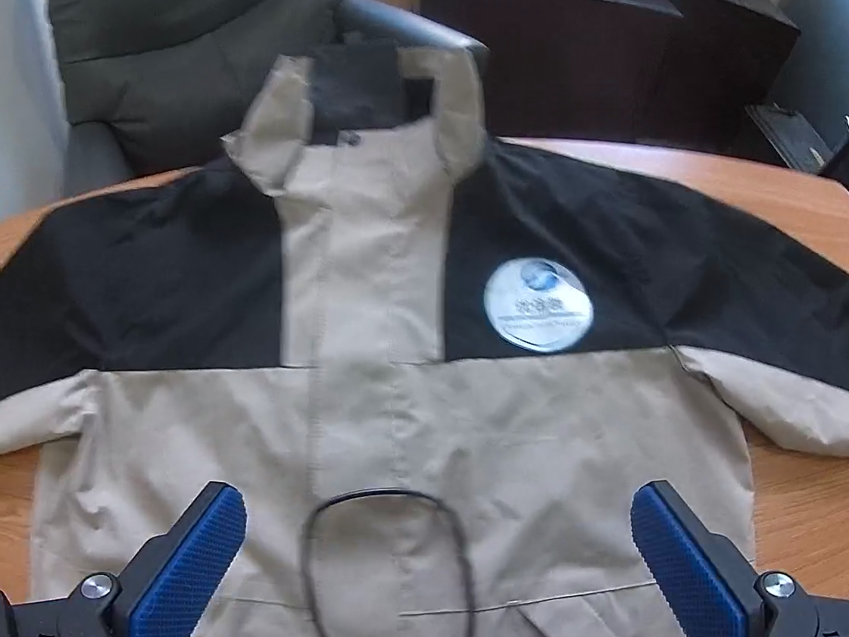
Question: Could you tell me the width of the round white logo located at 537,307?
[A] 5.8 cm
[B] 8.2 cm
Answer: [B]

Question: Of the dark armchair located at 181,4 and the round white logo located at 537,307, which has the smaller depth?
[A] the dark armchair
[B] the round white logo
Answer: [B]

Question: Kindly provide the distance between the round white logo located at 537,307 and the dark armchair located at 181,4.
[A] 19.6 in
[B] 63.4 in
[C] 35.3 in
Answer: [C]

